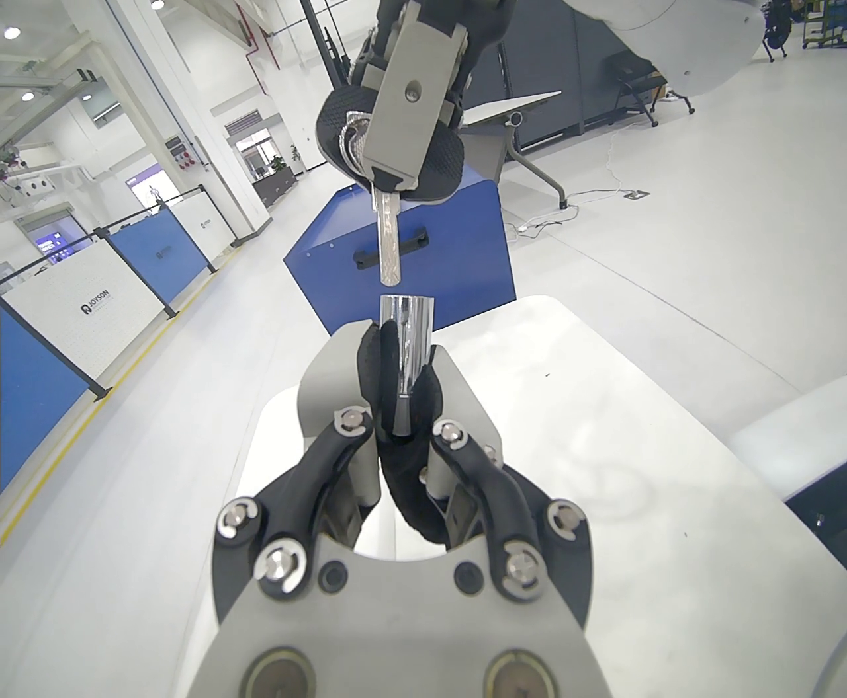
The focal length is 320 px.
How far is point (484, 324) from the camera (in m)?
0.58
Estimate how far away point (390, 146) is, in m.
0.11
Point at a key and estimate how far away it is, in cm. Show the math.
Position in the image: (386, 202)
Opposite edges: (386, 192), (392, 285)
Size in pixels = √((392 - 386)² + (285 - 192)²) = 93 px
Real size ≈ 3.5 cm
Depth = focal length × real size / size in pixels = 320 × 3.5 / 93 = 12.0 cm
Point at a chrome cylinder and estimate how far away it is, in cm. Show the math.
Position in the image: (410, 311)
Opposite edges: (406, 295), (406, 435)
Size in pixels = 435 - 295 = 140 px
Real size ≈ 5.1 cm
Depth = focal length × real size / size in pixels = 320 × 5.1 / 140 = 11.7 cm
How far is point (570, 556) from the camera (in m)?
0.06
